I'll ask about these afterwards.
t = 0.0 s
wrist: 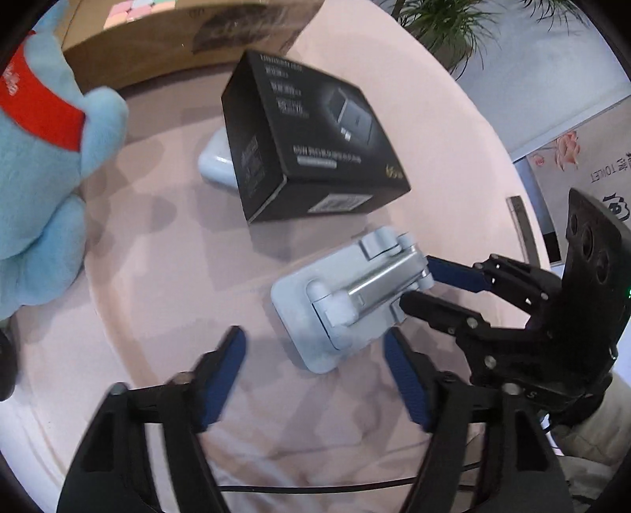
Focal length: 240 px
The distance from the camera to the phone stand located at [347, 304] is 5.5 in.
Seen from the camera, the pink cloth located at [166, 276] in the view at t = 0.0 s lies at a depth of 5.0 in.
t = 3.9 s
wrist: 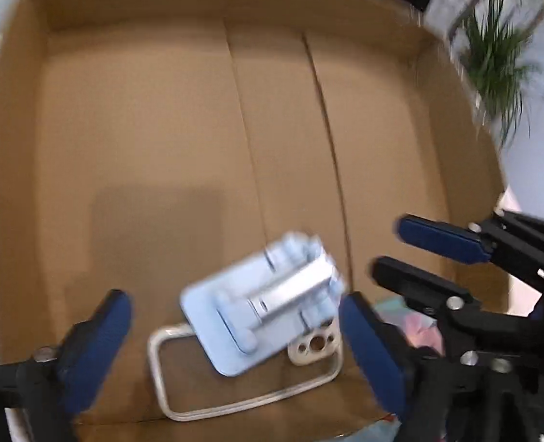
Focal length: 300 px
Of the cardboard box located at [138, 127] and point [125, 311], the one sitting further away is the cardboard box located at [138, 127].
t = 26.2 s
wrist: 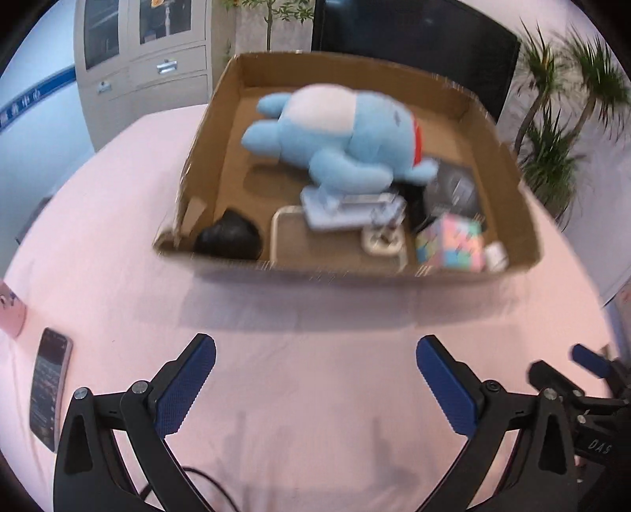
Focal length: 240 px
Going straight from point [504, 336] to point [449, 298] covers 3.9 in.
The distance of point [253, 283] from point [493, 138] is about 17.0 in.
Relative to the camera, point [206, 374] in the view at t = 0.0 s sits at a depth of 3.1 in.
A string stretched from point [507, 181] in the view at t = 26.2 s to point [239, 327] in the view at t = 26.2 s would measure 16.4 in.
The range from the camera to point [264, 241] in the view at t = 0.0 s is 6.0 in.
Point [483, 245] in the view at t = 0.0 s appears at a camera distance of 9.1 in.
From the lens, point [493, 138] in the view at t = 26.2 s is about 11.1 in away.
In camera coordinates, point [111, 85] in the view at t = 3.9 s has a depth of 7.0 in.
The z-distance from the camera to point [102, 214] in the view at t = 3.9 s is 6.7 in.
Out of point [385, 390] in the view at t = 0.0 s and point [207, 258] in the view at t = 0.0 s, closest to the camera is point [207, 258] in the view at t = 0.0 s.
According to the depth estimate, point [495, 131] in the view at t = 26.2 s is 10.8 in from the camera.
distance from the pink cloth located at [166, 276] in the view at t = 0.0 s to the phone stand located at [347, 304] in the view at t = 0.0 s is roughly 4.4 in
